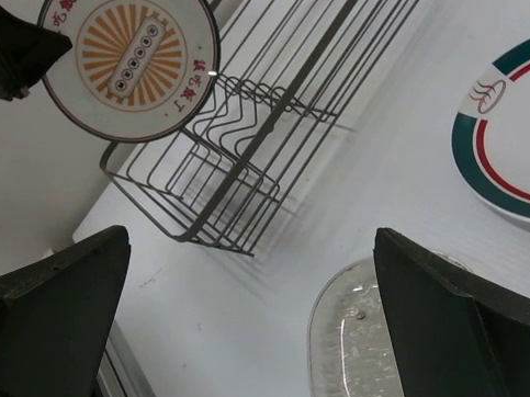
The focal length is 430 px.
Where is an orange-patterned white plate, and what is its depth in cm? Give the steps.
Pixel: (133, 80)
Edge pixels: (71, 52), (218, 39)
Size in pixels = √((218 - 71)² + (52 - 39)²) = 148 px
True size ≈ 15.6 cm
Distance = focal length · true size / size in pixels = 430 · 15.6 / 148 = 45.3 cm
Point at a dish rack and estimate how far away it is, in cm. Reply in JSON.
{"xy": [326, 9], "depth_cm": 59.4}
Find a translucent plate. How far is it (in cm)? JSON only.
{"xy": [356, 382], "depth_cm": 32.7}
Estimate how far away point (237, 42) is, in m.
0.710
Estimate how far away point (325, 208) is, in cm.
42.9
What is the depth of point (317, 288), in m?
0.390
